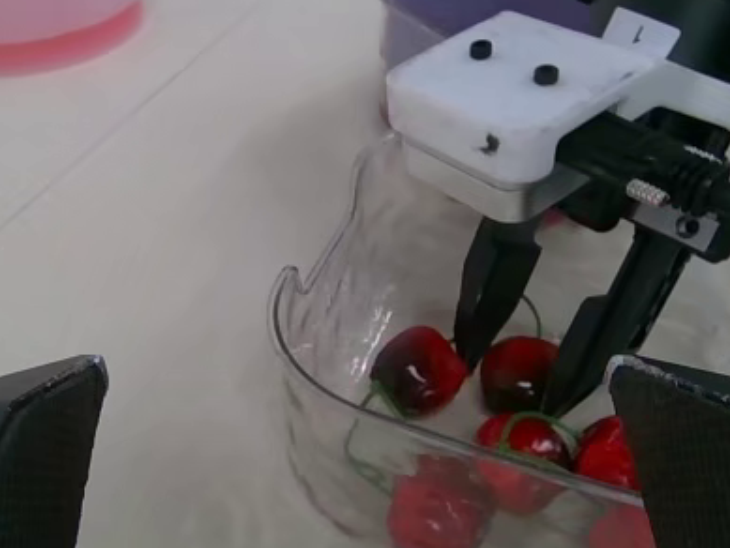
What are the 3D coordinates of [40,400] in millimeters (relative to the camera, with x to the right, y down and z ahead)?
(-34, 13, 74)

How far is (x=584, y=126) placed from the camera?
0.166 meters

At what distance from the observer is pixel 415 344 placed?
0.258 metres

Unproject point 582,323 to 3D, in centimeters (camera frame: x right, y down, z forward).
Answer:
(6.7, 1.6, 23.7)

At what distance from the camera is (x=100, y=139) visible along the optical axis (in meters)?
0.404

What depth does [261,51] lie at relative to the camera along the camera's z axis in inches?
19.50

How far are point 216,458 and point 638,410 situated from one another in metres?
0.173

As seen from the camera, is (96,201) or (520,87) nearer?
(520,87)

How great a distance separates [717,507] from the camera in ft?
0.255

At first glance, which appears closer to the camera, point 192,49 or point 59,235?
point 59,235

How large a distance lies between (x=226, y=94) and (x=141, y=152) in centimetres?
7.8

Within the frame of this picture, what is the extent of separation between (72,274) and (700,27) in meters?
0.248

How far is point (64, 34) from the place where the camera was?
0.467m

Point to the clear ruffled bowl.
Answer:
(327, 436)

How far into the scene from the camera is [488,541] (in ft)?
0.696

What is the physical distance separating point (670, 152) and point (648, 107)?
1.05 inches

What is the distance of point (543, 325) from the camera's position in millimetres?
302

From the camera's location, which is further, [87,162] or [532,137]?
[87,162]
